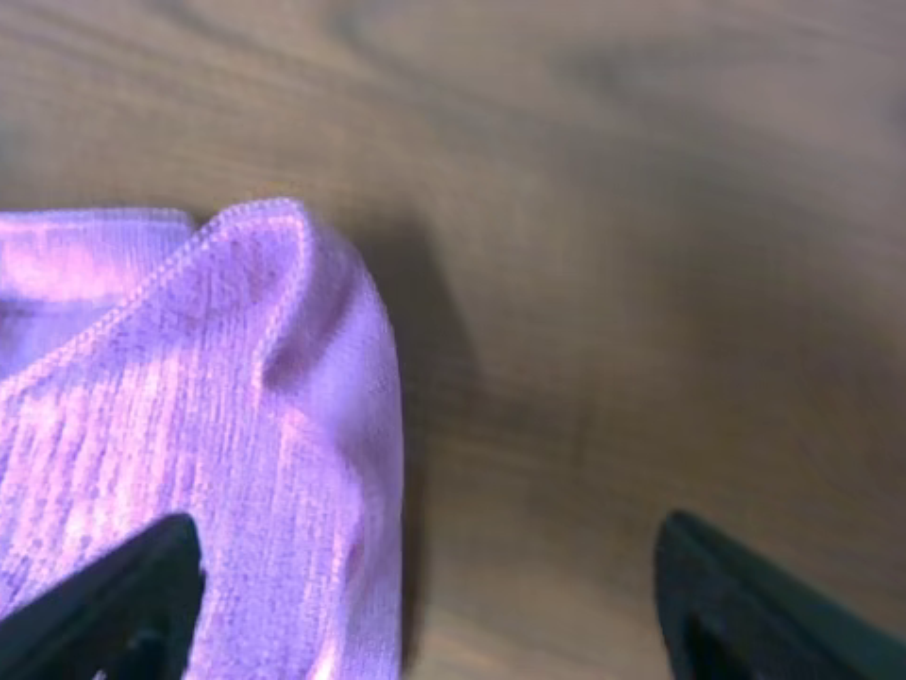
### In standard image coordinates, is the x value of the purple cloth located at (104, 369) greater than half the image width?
no

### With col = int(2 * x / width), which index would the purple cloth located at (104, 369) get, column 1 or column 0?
column 0

